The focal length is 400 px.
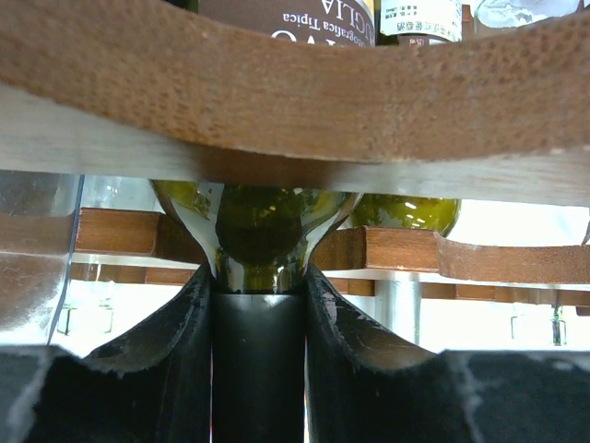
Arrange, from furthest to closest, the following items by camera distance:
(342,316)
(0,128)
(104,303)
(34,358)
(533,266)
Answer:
(104,303), (533,266), (342,316), (0,128), (34,358)

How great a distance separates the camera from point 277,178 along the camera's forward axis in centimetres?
7.1

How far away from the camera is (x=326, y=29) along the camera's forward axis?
105 millimetres

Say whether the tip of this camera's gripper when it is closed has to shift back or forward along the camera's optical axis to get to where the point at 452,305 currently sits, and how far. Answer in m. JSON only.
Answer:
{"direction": "forward", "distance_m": 0.147}

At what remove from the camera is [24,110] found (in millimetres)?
48

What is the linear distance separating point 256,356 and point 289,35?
0.274 ft

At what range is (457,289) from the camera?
0.284m

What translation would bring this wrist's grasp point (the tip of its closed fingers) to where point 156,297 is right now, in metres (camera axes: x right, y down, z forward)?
(-0.082, 0.033, 0.117)

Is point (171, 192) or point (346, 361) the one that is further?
point (171, 192)

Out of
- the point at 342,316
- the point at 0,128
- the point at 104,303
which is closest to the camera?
the point at 0,128

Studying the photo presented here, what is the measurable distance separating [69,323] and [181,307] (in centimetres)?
19.9

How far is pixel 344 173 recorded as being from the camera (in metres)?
0.065

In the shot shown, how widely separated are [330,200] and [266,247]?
0.85 inches

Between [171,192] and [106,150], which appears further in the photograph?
[171,192]

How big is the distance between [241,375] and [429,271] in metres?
0.091

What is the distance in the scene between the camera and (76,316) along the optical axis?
0.254 meters

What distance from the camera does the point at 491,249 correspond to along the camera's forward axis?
182 millimetres

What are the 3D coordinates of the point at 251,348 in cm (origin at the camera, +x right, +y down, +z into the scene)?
(-1.2, 3.4, 10.6)

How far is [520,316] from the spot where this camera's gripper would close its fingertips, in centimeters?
22.7

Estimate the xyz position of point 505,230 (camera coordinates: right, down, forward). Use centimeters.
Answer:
(15.4, 0.6, 30.3)

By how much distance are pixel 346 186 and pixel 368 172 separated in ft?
0.035

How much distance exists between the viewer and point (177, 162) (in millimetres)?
65

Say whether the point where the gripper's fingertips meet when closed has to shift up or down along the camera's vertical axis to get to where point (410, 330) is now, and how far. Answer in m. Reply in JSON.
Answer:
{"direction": "down", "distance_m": 0.049}

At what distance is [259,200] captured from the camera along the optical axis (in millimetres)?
104

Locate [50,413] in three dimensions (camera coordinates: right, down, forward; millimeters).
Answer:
(-23, 18, 36)

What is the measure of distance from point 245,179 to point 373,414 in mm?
43

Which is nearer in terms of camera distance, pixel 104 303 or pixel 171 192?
pixel 171 192
